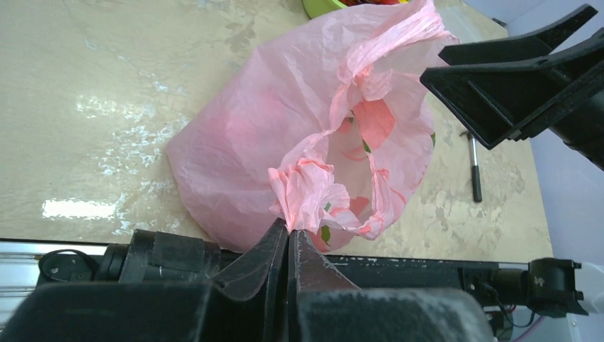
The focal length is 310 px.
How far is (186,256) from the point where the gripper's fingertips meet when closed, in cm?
12.7

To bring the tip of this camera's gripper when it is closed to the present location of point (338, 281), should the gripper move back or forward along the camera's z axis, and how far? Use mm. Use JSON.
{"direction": "back", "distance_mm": 72}

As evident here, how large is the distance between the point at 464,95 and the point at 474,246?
1.566 ft

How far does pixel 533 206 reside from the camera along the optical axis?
0.76m

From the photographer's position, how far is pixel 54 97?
333mm

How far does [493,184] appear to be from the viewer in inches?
27.53

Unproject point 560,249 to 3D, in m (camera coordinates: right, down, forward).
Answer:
(0.633, 0.188, 0.754)

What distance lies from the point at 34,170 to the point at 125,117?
103 mm

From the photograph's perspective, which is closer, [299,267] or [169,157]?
[299,267]

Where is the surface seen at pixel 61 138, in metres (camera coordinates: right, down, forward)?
(-0.265, -0.038, 0.326)

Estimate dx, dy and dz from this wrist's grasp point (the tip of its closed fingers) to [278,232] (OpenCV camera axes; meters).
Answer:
(-0.003, -0.001, -0.029)

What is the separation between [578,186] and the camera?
0.74 meters

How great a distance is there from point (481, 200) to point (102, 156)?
2.248 feet

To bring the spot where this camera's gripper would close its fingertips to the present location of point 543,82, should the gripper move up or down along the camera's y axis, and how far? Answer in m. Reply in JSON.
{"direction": "up", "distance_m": 0.087}

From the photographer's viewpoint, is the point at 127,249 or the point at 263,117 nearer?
the point at 127,249

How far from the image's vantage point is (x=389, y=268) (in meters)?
0.49

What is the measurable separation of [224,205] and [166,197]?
8.7 centimetres

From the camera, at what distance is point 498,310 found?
1.922 ft

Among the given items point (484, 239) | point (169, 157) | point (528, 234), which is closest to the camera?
point (169, 157)

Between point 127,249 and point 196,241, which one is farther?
point 196,241

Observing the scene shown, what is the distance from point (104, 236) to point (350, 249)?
32.3 cm

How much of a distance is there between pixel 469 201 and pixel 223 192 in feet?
1.75

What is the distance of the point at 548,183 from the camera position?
795 millimetres

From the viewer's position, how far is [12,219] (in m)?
0.29

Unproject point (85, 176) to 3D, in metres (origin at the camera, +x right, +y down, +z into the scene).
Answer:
(-0.240, 0.003, 0.328)

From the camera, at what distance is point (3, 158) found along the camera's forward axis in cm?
30.0

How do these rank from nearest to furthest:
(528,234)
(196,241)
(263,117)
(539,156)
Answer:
(196,241)
(263,117)
(528,234)
(539,156)
